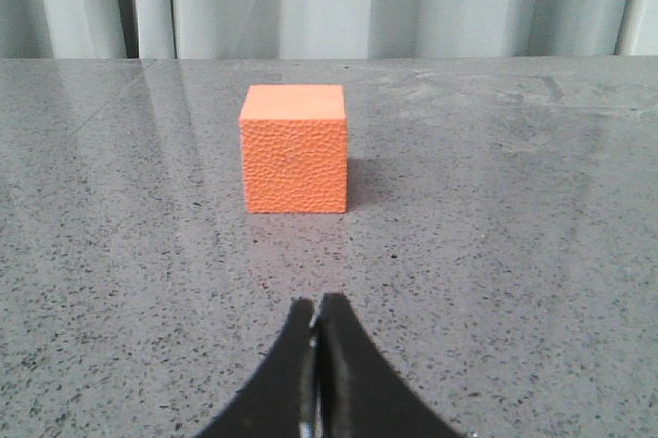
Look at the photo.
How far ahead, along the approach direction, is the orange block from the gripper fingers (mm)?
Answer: 187 mm forward.
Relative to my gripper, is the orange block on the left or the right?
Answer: Left, no doubt.
